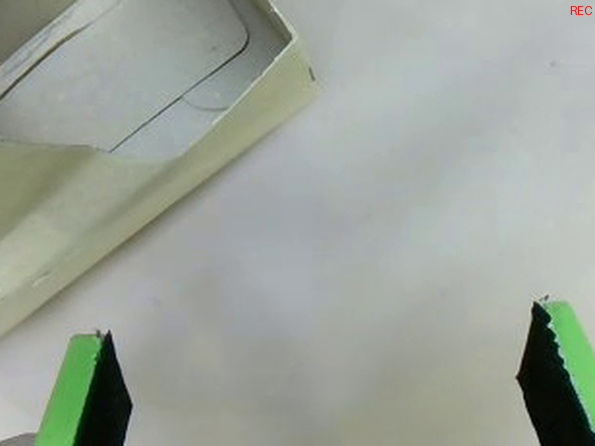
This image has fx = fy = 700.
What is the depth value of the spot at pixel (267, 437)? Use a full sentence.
The camera is separated from the spot at pixel (267, 437) by 242 millimetres.

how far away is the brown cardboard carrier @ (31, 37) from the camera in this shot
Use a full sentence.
The distance between the lens and the brown cardboard carrier @ (31, 37) is 246 millimetres.

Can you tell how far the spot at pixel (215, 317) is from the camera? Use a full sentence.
The camera's distance to the spot at pixel (215, 317) comes out to 243 millimetres.

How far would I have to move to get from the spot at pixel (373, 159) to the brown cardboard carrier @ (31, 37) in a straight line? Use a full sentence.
The real-world distance between the spot at pixel (373, 159) and the brown cardboard carrier @ (31, 37) is approximately 136 millimetres.

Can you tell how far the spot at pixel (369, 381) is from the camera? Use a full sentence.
Seen from the camera, the spot at pixel (369, 381) lies at a depth of 237 millimetres.

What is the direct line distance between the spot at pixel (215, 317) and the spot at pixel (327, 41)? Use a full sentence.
The estimated distance from the spot at pixel (327, 41) to the spot at pixel (215, 317) is 104 millimetres.

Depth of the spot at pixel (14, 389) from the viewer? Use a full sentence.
From the viewpoint of this photo, the spot at pixel (14, 389) is 253 millimetres away.

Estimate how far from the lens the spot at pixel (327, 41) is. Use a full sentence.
From the lens, the spot at pixel (327, 41) is about 236 millimetres away.

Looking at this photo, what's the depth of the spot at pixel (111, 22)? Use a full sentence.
The z-distance from the camera to the spot at pixel (111, 22) is 245 millimetres.

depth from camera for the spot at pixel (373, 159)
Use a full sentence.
The spot at pixel (373, 159) has a depth from the camera of 235 millimetres.

